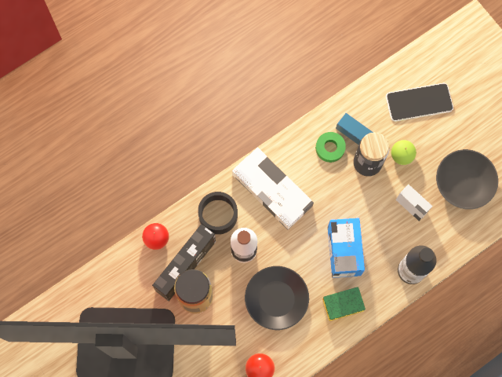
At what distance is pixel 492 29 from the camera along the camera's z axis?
7.851ft

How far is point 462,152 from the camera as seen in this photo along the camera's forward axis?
2273mm

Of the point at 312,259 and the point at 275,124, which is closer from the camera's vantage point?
the point at 312,259

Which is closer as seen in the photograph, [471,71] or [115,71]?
[471,71]

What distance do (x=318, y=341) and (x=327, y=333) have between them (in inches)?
1.07

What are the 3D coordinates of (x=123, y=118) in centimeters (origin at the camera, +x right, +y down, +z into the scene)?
(-40.5, -22.1, 302.2)

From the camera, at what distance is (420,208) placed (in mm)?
2204

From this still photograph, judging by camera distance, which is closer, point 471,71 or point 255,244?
point 255,244

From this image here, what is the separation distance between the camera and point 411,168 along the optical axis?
2.296 metres

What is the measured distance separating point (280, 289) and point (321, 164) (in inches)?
12.63

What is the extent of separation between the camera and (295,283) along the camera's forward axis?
221.0 centimetres

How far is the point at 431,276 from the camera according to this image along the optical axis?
222.8 centimetres

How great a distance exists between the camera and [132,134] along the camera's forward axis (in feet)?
9.870

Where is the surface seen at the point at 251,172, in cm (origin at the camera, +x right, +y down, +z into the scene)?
(0.1, -3.8, 225.4)

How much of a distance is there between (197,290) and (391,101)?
0.688 metres

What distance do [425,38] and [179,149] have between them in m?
0.937

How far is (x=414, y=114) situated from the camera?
7.624ft

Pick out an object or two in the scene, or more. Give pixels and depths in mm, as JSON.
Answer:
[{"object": "box", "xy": [413, 203], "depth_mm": 2208}]
